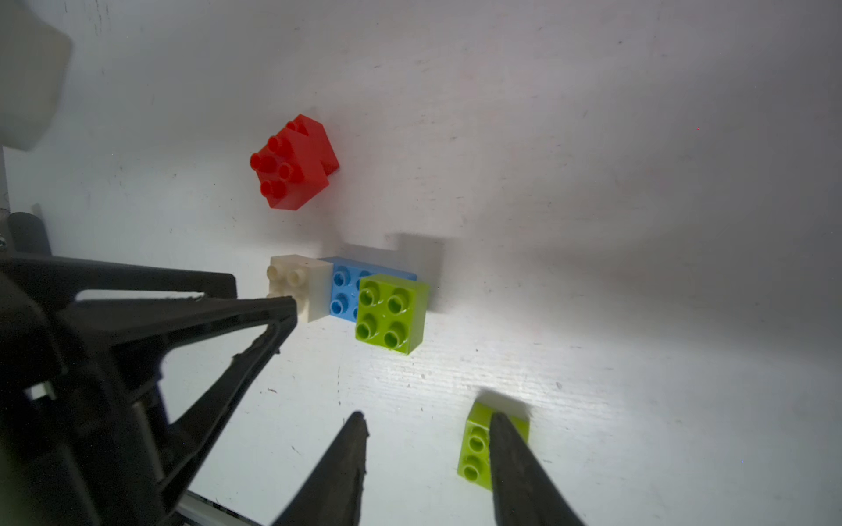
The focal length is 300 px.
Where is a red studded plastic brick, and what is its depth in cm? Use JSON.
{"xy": [294, 158], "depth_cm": 16.2}
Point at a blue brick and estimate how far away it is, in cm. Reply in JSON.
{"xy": [349, 269], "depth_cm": 17.3}
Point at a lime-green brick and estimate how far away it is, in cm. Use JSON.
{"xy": [393, 298], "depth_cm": 14.5}
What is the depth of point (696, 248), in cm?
13.2
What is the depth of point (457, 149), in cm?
16.4
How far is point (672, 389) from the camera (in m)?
0.14
